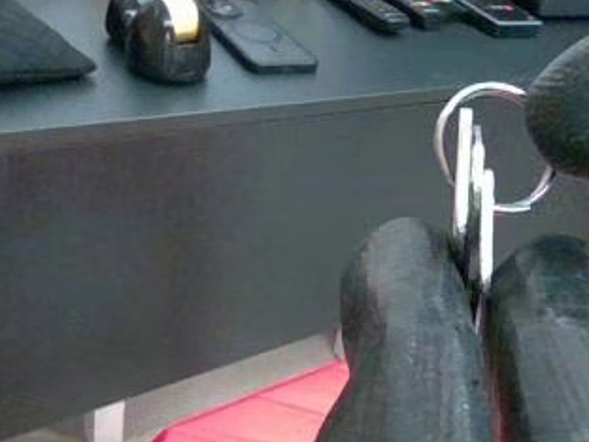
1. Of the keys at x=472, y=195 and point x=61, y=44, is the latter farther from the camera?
yes
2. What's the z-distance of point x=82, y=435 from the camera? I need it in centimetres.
Looks like 103.9 cm.
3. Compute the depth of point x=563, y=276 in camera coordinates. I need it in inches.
Roughly 3.7 in from the viewpoint.
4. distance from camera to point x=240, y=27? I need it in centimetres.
Approximately 77.6 cm.
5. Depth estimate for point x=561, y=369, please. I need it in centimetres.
About 6.8 cm from the camera.
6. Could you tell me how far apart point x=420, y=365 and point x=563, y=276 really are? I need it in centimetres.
roughly 3.6 cm
